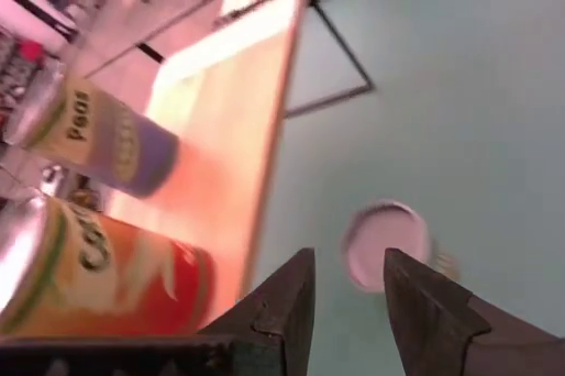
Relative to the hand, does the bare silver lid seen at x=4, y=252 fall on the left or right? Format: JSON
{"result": "left"}
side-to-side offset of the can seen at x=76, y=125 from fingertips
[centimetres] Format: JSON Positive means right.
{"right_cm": -17.9}
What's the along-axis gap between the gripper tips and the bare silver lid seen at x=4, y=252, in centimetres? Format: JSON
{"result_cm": 4.7}
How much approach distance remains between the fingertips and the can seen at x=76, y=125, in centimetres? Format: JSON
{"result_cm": 15.2}
